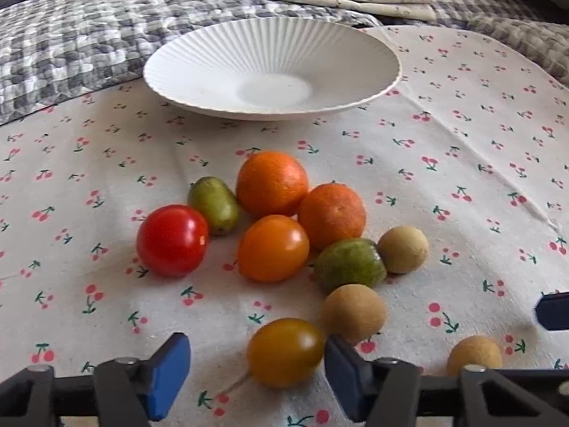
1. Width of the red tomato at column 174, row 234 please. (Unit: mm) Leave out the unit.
36
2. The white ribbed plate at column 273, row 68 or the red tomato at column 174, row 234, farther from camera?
white ribbed plate
